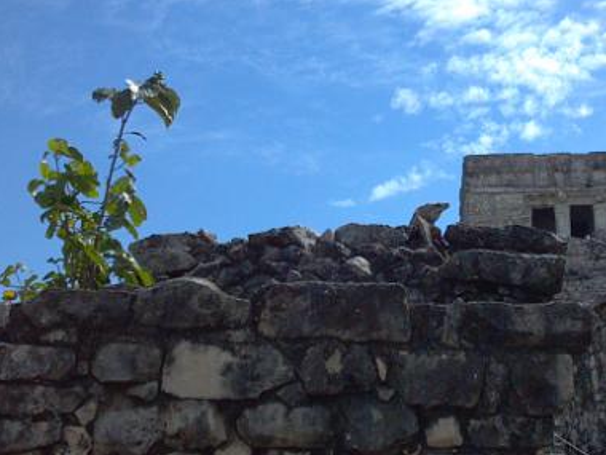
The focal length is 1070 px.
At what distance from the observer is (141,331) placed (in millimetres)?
4077

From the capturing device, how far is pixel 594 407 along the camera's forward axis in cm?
1312

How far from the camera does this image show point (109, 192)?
480cm

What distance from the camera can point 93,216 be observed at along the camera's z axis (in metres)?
4.71

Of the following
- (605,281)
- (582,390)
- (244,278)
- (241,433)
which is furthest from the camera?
(605,281)

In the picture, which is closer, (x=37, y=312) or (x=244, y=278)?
(x=37, y=312)

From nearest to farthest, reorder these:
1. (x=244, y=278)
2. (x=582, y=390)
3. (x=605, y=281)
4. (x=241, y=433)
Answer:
(x=241, y=433) → (x=244, y=278) → (x=582, y=390) → (x=605, y=281)

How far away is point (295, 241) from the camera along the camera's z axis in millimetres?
4805

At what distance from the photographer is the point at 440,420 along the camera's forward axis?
4023 mm

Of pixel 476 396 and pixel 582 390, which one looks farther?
pixel 582 390

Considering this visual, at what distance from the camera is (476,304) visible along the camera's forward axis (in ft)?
13.5

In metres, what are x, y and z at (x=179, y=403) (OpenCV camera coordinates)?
(-0.45, 0.64, 4.01)

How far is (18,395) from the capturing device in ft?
13.2

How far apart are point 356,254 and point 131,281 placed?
97 centimetres

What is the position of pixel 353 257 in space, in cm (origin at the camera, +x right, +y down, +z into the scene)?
(22, 13, 468)

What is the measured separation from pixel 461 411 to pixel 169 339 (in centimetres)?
112

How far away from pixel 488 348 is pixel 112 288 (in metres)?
1.49

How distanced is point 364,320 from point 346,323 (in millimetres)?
67

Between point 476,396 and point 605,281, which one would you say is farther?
point 605,281

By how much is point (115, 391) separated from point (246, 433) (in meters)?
0.50

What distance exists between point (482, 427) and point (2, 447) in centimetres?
174

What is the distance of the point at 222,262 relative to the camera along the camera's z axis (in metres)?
4.88

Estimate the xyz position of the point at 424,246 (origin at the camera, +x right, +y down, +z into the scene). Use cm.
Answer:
(54, 9, 473)
